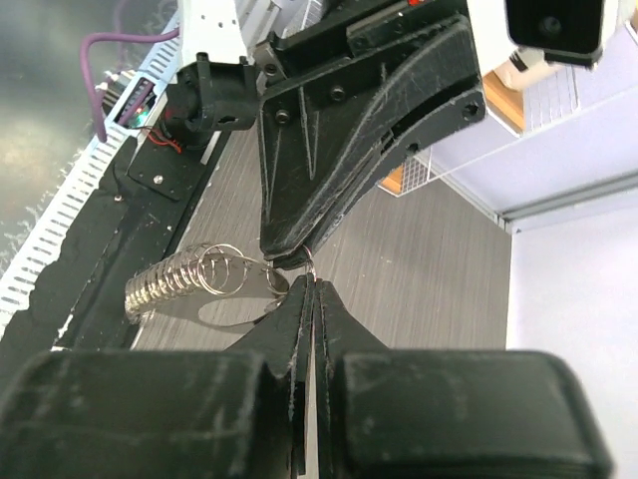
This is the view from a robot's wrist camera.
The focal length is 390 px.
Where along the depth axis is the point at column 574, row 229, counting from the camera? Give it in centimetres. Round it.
86 cm

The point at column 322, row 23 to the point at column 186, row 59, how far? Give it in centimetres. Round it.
27 cm

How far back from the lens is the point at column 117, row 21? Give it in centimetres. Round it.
50 cm

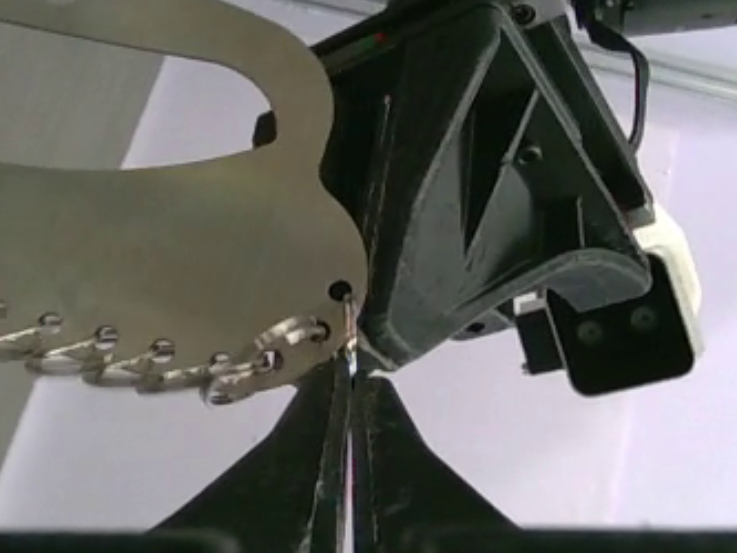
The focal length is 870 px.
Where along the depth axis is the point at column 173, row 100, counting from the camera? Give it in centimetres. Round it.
99 cm

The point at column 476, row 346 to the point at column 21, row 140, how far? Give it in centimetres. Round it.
48 cm

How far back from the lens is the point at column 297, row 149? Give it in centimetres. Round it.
19 cm

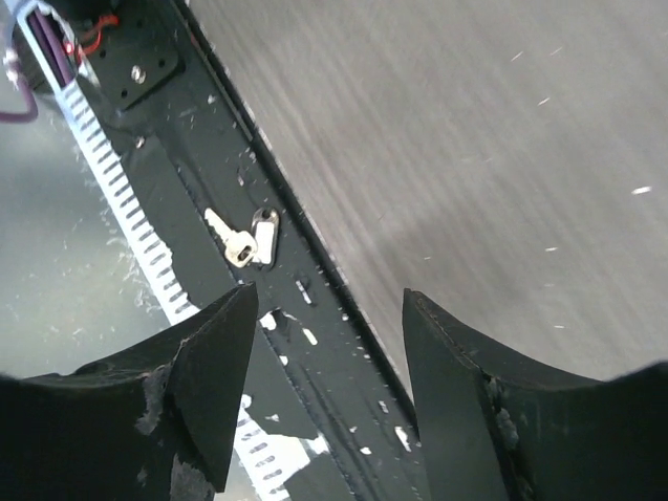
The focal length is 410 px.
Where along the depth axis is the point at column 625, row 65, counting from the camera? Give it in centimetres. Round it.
25 cm

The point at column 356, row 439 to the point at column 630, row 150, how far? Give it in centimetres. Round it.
26 cm

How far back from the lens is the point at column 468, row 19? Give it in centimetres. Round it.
27 cm

